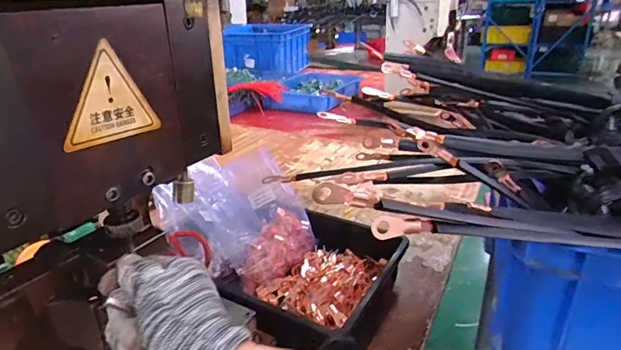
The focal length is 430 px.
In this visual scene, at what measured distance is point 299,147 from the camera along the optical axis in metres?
1.23

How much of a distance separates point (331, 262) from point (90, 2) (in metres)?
0.52

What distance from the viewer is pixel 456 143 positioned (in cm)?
53.8

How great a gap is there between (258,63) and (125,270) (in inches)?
77.00

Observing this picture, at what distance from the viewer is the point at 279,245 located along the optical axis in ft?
2.22

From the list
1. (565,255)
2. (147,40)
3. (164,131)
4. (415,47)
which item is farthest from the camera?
(415,47)

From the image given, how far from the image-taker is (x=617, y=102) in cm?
53.5

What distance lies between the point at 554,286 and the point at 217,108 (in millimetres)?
386

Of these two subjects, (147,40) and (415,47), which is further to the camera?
(415,47)

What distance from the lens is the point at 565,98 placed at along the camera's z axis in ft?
2.02

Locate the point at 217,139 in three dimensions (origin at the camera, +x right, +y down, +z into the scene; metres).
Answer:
(-0.088, -0.033, 0.402)

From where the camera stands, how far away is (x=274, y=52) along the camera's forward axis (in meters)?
2.10

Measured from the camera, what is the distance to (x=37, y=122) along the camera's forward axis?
25.9 cm

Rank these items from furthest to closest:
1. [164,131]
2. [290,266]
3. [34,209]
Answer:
[290,266]
[164,131]
[34,209]

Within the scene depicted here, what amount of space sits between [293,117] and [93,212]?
1164 mm

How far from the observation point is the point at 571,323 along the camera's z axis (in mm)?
456

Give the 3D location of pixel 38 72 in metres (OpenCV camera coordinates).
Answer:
(-0.161, -0.061, 0.253)

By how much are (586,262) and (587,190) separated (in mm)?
92

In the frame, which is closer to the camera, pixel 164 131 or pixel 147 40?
pixel 147 40

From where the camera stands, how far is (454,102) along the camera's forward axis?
25.86 inches

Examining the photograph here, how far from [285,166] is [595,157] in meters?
0.75

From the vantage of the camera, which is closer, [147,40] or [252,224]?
[147,40]

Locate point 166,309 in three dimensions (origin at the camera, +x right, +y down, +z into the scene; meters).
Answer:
(-0.080, 0.074, 0.236)
